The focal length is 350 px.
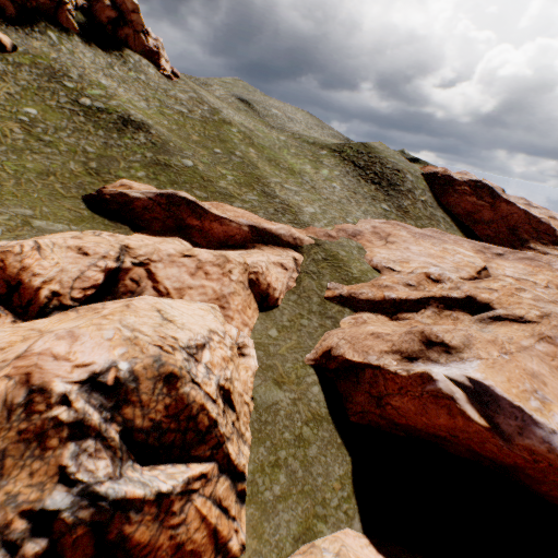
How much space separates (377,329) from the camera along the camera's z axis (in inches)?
948

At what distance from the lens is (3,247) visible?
1914 centimetres

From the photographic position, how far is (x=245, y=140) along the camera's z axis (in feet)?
159

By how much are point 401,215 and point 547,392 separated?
110ft

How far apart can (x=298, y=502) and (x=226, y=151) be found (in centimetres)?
3850

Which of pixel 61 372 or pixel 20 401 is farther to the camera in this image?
pixel 61 372

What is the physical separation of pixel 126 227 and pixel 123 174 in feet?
25.5

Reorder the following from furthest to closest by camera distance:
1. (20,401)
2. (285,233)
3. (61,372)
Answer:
(285,233), (61,372), (20,401)

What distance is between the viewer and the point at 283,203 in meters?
37.8

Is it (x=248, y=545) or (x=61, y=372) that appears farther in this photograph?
(x=248, y=545)

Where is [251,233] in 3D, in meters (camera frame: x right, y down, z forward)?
(-2.22, -3.90, 29.53)

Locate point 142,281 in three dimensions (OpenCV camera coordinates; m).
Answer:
(-8.17, 0.10, 21.57)

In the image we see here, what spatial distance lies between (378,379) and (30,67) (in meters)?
46.2

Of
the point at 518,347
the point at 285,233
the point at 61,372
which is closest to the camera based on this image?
the point at 61,372

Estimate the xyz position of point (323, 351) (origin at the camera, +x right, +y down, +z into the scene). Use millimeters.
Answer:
(2998, 4709, 22931)

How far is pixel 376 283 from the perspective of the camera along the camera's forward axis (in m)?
29.5

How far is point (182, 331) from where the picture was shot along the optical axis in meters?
15.7

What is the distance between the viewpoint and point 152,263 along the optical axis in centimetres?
2222

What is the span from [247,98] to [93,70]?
1563 inches

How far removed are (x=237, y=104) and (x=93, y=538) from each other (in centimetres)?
7701

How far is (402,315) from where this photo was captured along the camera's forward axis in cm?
2681

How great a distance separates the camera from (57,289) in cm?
1870
